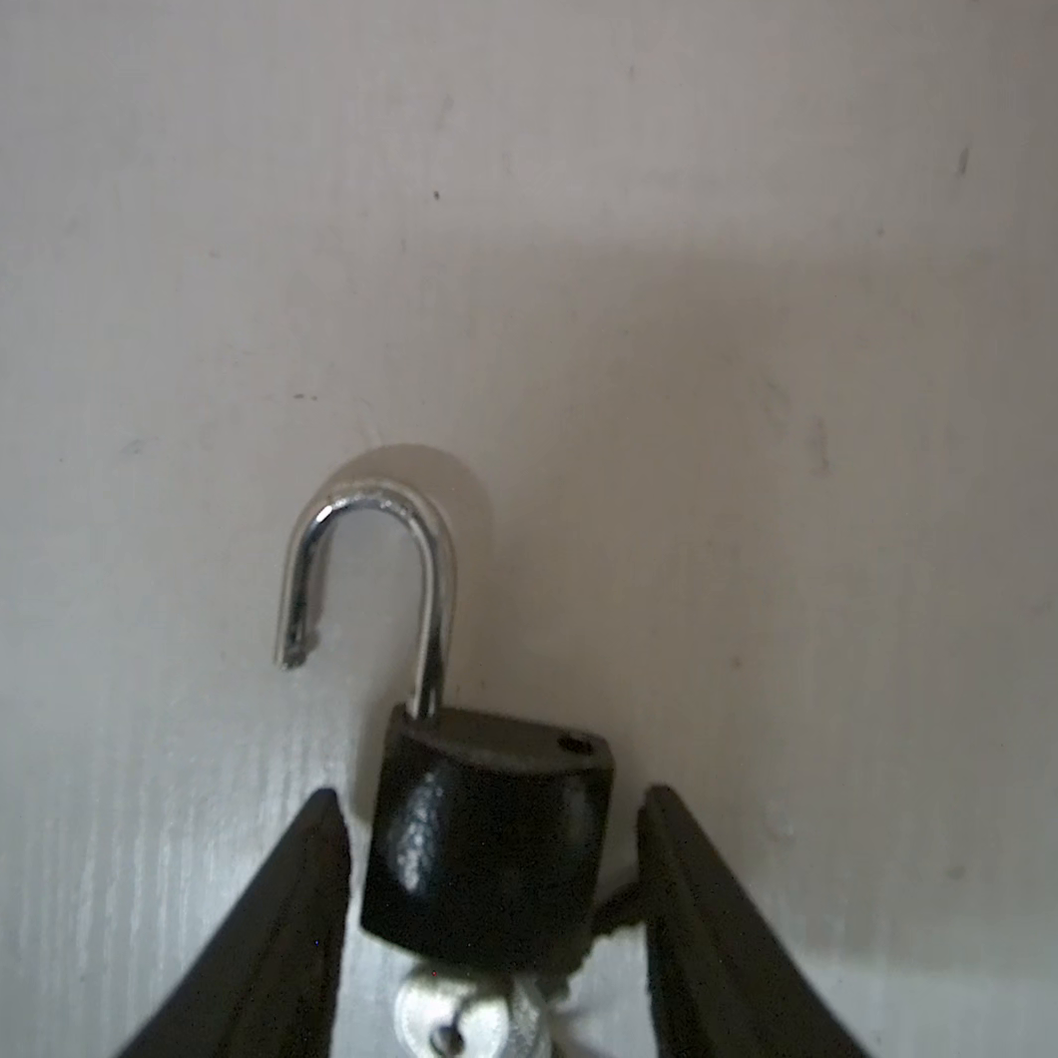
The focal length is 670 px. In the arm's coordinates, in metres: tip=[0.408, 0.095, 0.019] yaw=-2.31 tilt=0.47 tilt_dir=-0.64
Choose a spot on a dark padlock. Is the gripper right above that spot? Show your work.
Dark padlock: at (493, 790)
Where the gripper would land: (486, 826)
Gap right in the picture ≈ 0.001 m
Gap up in the picture ≈ 0.006 m
Picture right, in the arm's axes = (cos(yaw), sin(yaw)) = (cos(-2.31), sin(-2.31)) = (-0.674, -0.739)
Picture up, in the arm's axes = (-sin(yaw), cos(yaw)) = (0.739, -0.674)
Move = gap right × picture right + gap up × picture up = 0.001 × (-0.674, -0.739) + 0.006 × (0.739, -0.674) = (0.004, -0.005) m
Target = tip + move = (0.408, 0.095) + (0.004, -0.005) = (0.412, 0.090) m
Length of the move = √(0.004² + (-0.005)²) = 0.006 m
Lined up (within 0.02 m)? 0.006 < 0.02, so yes
